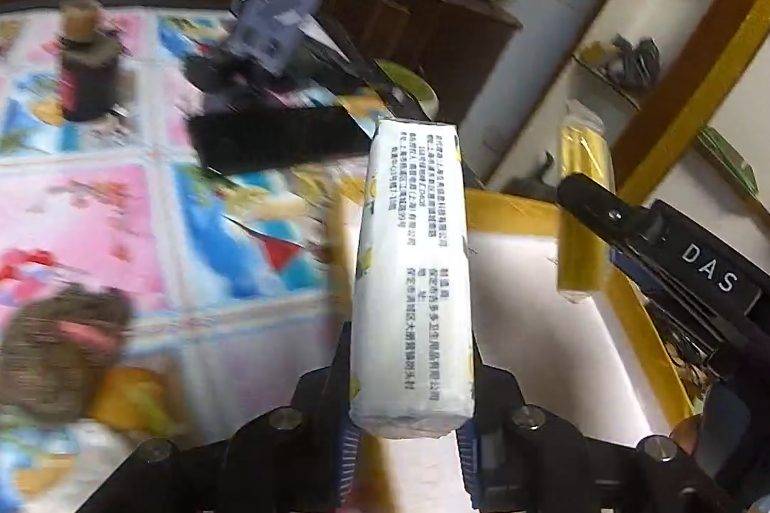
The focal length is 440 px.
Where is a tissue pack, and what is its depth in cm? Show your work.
Pixel: (412, 275)
Edge pixels: (353, 278), (470, 278)
Apparent size = 470 - 353 = 117 px
True size ≈ 2.4 cm
Depth = focal length · true size / apparent size = 440 · 2.4 / 117 = 9.0 cm
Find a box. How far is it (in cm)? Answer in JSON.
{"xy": [522, 208], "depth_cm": 34.9}
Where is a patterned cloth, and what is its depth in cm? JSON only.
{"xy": [77, 232], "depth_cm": 20.9}
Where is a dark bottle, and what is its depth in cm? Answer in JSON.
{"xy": [87, 73], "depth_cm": 24.4}
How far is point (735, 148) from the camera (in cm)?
94.4
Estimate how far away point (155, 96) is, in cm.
32.7
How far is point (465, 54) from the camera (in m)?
1.50
